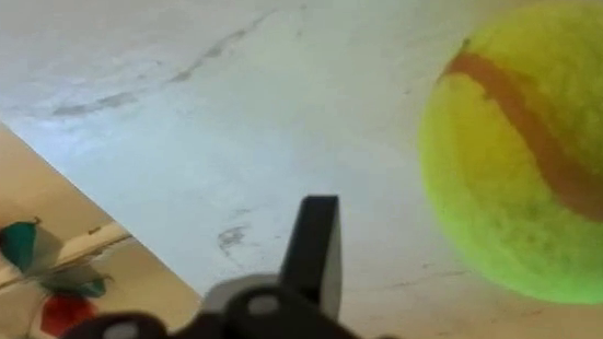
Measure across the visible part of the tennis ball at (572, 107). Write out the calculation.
Real span ≈ 5.8 cm
Edge pixels: (572, 1), (572, 302)
Span in the image = 302 − 1 = 301 px
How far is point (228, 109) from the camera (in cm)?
21.5
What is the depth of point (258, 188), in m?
0.235
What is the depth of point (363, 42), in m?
0.193
